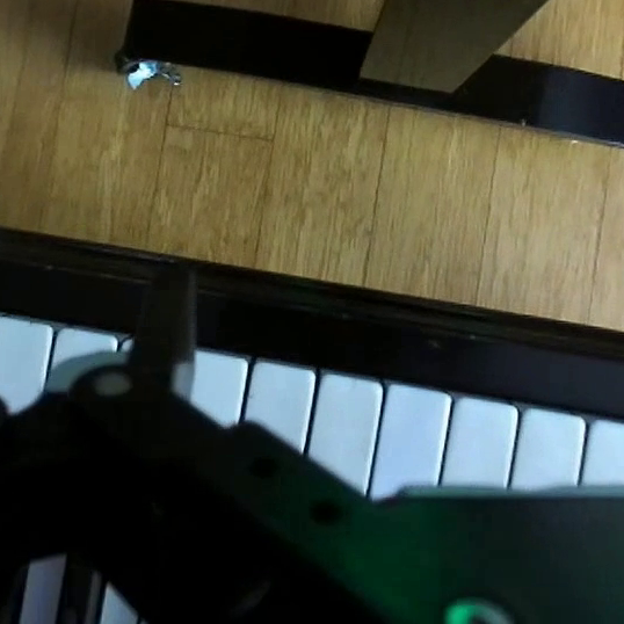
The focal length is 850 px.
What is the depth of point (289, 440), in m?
0.30
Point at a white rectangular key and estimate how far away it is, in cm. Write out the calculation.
Location: (415, 407)
Edge pixels: (378, 439), (443, 450)
Apparent size = √((443 - 378)² + (450 - 439)²) = 66 px
True size ≈ 2.3 cm
Depth = focal length × true size / apparent size = 850 × 2.3 / 66 = 29.6 cm
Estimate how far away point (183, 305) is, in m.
0.14
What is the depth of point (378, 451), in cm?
29.5
